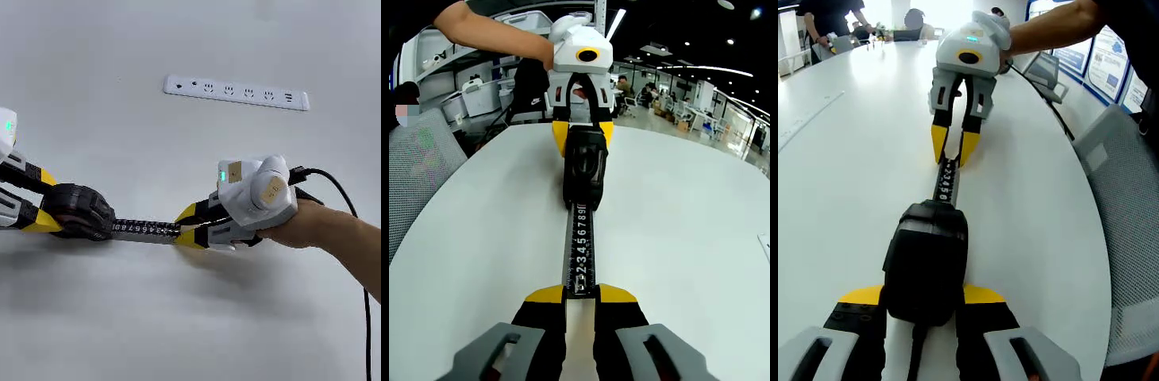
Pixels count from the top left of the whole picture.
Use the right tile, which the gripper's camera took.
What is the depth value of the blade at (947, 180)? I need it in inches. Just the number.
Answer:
9.0
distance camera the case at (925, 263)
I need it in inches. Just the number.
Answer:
3.4
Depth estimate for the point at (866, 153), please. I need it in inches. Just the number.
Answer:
9.8
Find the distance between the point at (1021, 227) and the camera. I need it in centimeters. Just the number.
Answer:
22.9
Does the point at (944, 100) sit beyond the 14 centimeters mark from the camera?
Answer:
Yes.
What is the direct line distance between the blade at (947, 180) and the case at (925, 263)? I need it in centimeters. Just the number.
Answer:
15.1
